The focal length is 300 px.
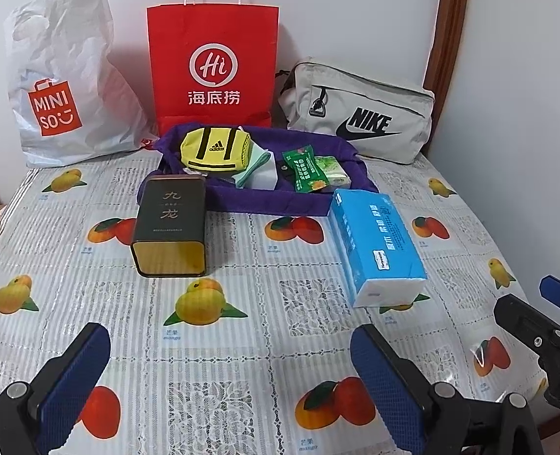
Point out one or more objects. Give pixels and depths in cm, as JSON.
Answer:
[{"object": "purple cloth tray", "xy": [265, 203], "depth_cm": 42.3}, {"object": "white Miniso bag", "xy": [64, 83], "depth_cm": 33.5}, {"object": "grey Nike bag", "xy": [358, 117], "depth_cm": 57.1}, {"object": "green snack packet", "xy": [304, 170], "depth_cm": 50.4}, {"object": "blue tissue pack", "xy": [375, 244], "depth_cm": 34.0}, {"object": "red paper bag", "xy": [214, 63], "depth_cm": 47.0}]

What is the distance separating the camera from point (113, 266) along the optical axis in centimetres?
32.5

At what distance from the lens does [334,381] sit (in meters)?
0.27

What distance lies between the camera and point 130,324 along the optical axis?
0.900 ft

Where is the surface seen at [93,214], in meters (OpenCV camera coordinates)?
(-0.270, -0.022, 0.381)

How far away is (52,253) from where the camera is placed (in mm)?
317

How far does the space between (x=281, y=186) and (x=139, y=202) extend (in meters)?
0.22

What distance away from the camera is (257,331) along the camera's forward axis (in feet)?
0.98

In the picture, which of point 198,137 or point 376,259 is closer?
point 376,259

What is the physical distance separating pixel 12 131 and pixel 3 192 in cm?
20.6

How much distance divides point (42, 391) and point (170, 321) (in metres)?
0.24

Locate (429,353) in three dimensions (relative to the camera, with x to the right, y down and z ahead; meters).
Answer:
(0.184, 0.144, 0.305)

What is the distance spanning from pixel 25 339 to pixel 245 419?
0.26m

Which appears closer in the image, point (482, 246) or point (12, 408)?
point (12, 408)

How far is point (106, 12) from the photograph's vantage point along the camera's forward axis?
0.33m

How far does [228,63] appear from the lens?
1.558 feet

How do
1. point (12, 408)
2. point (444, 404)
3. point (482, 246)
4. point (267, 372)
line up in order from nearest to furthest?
point (12, 408)
point (444, 404)
point (267, 372)
point (482, 246)

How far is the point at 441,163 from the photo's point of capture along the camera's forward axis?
78.8 cm
